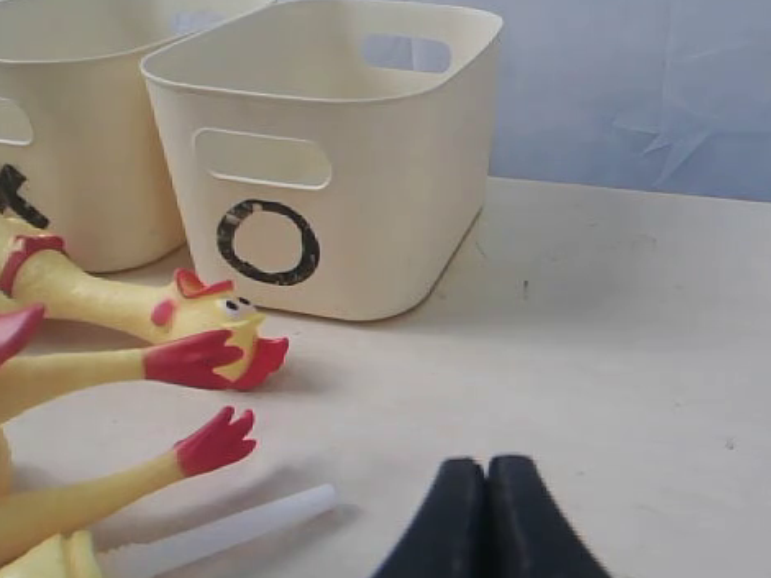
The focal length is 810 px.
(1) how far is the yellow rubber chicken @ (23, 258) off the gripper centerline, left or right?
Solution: It comes to 24.9 centimetres to the left.
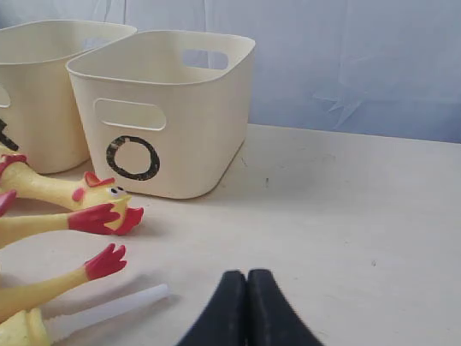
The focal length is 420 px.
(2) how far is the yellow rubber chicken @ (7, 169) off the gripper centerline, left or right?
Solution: It comes to 24.7 centimetres to the left.
